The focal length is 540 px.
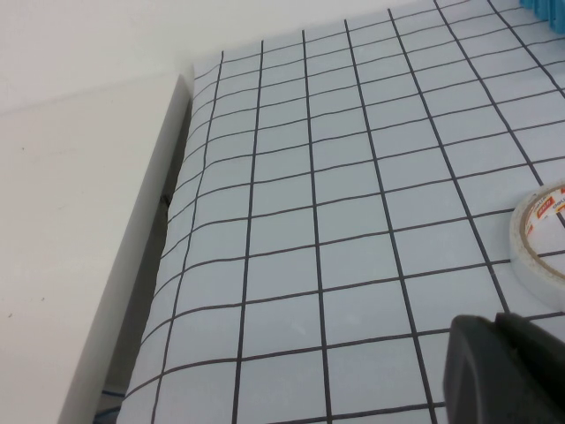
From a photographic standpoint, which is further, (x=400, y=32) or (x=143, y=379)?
(x=400, y=32)

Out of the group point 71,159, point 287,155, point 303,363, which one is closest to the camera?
point 303,363

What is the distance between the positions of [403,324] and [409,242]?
0.193 ft

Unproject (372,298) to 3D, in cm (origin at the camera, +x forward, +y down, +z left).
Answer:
(29.5, 4.5, -4.8)

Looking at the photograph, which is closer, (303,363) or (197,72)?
(303,363)

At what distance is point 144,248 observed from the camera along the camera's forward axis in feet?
1.393

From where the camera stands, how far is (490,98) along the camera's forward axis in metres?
0.407

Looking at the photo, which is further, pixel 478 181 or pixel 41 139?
pixel 41 139

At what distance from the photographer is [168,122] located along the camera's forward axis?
1.771ft

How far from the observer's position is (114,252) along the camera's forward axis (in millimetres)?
395

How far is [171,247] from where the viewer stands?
0.378 metres

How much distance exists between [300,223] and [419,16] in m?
0.309

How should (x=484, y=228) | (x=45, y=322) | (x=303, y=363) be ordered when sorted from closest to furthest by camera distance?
(x=303, y=363)
(x=484, y=228)
(x=45, y=322)

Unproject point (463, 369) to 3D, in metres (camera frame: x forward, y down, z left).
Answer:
(0.102, 0.029, -0.034)

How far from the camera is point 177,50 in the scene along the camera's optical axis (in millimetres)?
605

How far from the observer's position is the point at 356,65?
1.637 ft

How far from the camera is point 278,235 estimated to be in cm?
35.3

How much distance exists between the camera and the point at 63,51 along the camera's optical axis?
0.604 metres

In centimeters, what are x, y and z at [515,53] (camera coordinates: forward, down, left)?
(44.5, -13.4, -19.0)

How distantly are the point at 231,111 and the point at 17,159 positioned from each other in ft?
0.766

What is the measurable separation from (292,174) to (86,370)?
0.191 metres

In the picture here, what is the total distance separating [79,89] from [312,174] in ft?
1.220
